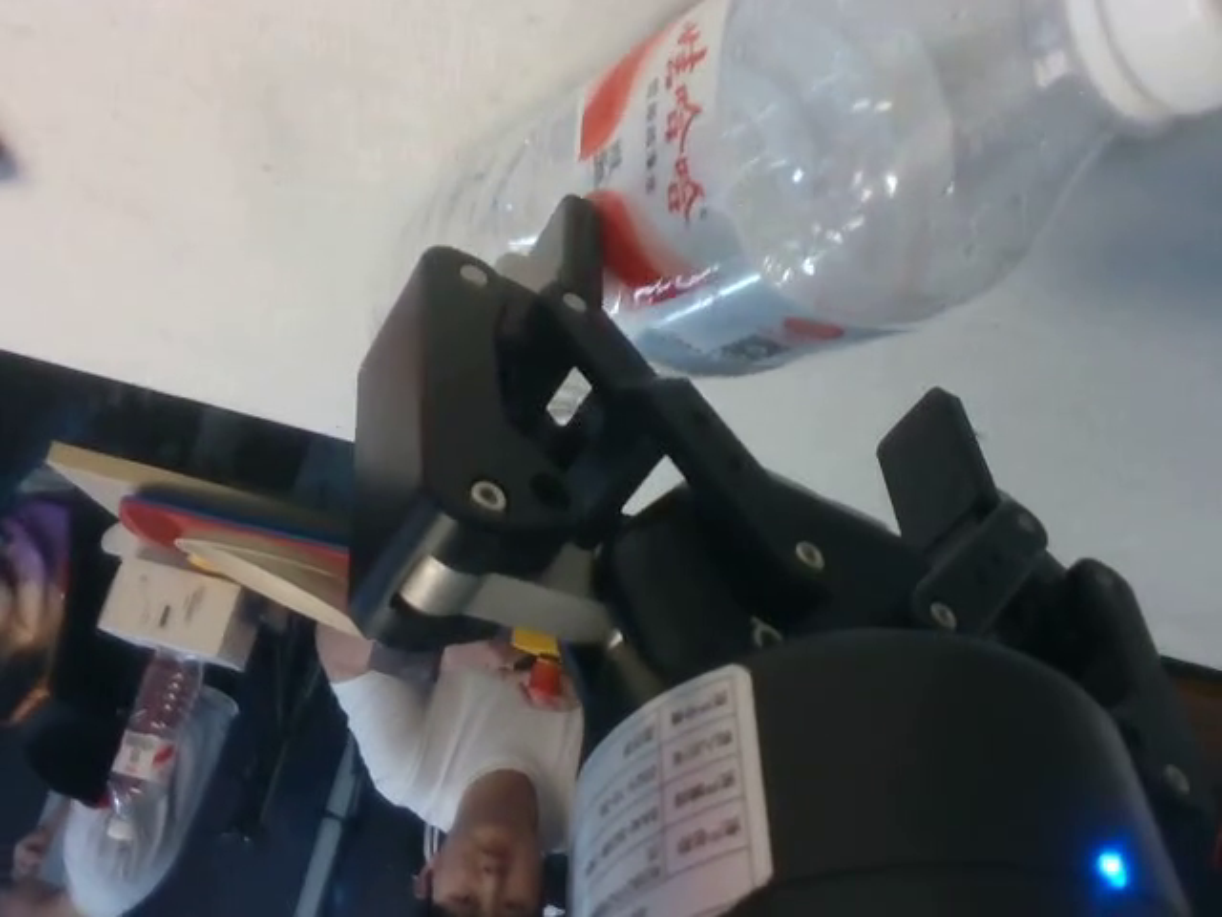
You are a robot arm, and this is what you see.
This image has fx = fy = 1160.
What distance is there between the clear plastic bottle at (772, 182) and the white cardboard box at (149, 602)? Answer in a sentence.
The clear plastic bottle at (772, 182) and the white cardboard box at (149, 602) sit about 1.362m from each other.

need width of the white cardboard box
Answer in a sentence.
To fit around the white cardboard box, the fingers should spread 0.097m.

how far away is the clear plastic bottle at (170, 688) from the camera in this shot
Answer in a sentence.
The clear plastic bottle at (170, 688) appears at a camera distance of 1.431m.

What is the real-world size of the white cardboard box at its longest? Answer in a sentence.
Based on the photo, the length of the white cardboard box is estimated at 0.183m.

